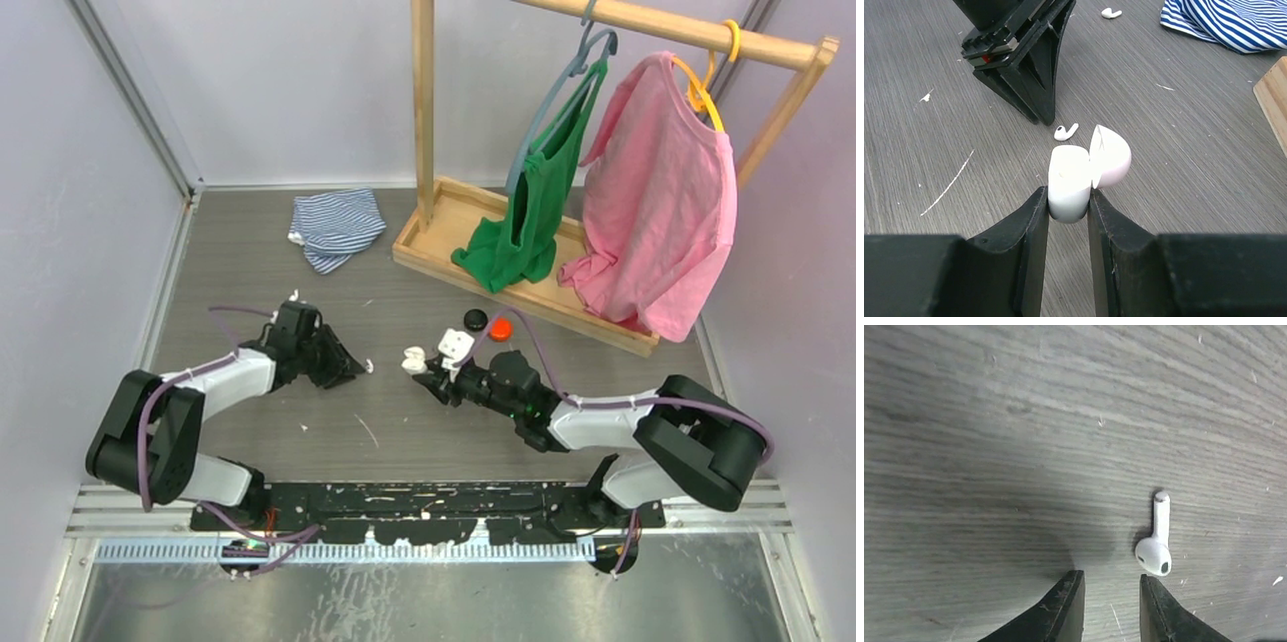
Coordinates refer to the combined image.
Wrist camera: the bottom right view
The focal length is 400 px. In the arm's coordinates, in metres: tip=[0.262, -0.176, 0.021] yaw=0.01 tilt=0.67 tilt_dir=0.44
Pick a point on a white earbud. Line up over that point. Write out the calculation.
White earbud: pixel (1156, 544)
Where the gripper would land: (1095, 567)
Error right in the picture ≈ 0.025 m
Error up in the picture ≈ 0.004 m
Picture right, in the arm's axes = (cos(yaw), sin(yaw)) = (cos(0.01), sin(0.01)) = (1.000, 0.010)
Picture up, in the arm's axes = (-sin(yaw), cos(yaw)) = (-0.010, 1.000)
Move = error right × picture right + error up × picture up = 0.025 × (1.000, 0.010) + 0.004 × (-0.010, 1.000) = (0.025, 0.004) m
Target = tip + move = (0.262, -0.176) + (0.025, 0.004) = (0.287, -0.172) m
Length of the move = √(0.025² + 0.004²) = 0.025 m
Already lined up (within 0.02 m)? 0.025 ≥ 0.02, so no
